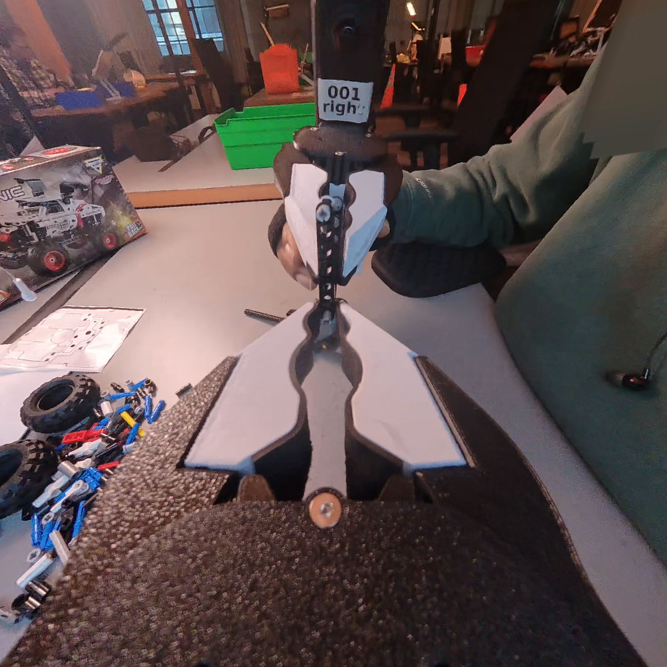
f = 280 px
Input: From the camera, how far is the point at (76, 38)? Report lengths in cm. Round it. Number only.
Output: 298
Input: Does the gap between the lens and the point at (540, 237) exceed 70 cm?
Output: No
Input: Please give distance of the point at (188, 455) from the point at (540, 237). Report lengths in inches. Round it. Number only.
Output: 18
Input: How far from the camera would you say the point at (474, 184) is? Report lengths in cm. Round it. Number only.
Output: 36
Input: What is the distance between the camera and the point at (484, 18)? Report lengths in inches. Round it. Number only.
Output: 171
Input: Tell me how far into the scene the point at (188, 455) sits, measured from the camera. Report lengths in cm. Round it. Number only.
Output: 7
